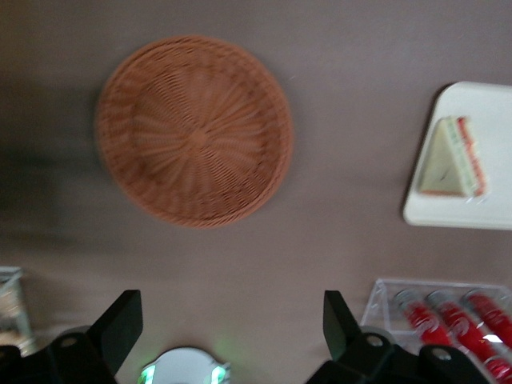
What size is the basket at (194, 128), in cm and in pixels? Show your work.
True span ~ 29.2 cm
Edges: (125, 60), (266, 201)
Span in the image = sqrt((266 - 125)**2 + (201 - 60)**2) = 199 px
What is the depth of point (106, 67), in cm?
47.4
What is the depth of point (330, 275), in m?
0.661
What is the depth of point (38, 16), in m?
0.443
